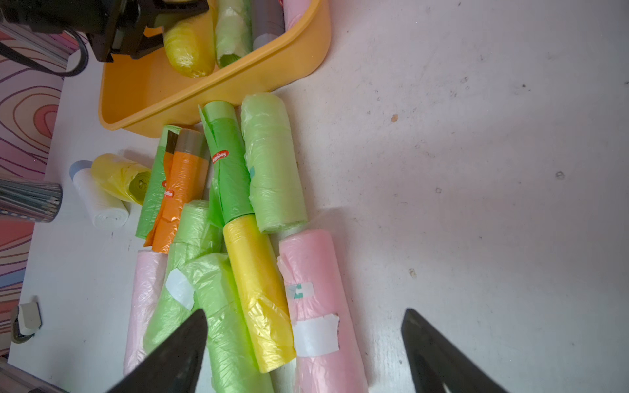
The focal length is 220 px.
With y measured upward from the image's bottom edge, which of the pink roll located at (316,289) or the green roll located at (231,33) comes first when sorting by y ascending? Format: JSON
Answer: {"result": "the pink roll"}
If the arm must grab whichever item is horizontally nearer the right edge of the image, which does it take, the white roll located at (98,200) or the green roll located at (231,33)? Format: JSON
Answer: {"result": "the green roll"}
Pushing the white roll located at (98,200) leftward: does that bring it nearer the image centre? Format: JSON
Answer: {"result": "no"}
Suppose a depth sensor read the pink roll located at (316,289) as exactly as far away as the white roll located at (98,200), and the reading for the white roll located at (98,200) was accurate. Was the reading for the pink roll located at (316,289) too high or too low? Format: JSON
Answer: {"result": "too high"}
